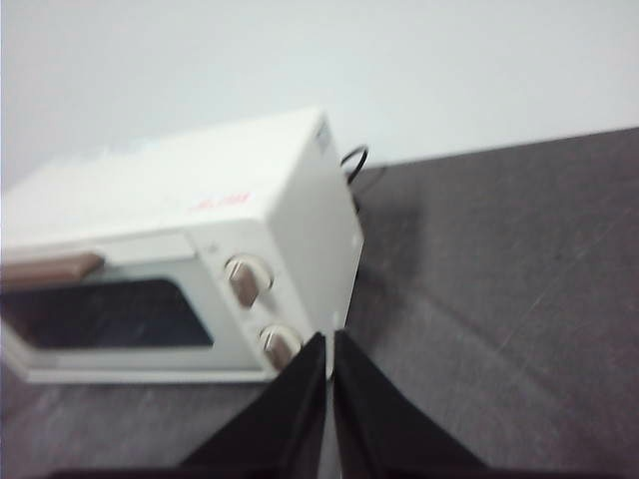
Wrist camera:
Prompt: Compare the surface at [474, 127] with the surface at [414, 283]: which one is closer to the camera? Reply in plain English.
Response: It looks like the surface at [414, 283] is nearer.

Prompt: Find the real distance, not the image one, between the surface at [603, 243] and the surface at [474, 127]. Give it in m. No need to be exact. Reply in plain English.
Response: I get 0.29 m.

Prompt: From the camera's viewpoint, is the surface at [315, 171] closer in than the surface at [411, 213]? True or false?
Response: true

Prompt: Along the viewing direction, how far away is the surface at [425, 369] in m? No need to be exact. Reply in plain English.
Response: Roughly 0.41 m from the viewpoint.

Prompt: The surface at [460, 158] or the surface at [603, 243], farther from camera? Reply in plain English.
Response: The more distant is the surface at [460, 158].

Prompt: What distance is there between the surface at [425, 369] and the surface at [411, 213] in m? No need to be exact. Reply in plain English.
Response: Straight line: 0.27 m.

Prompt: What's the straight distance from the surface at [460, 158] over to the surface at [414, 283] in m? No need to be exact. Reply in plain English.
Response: Around 0.30 m.

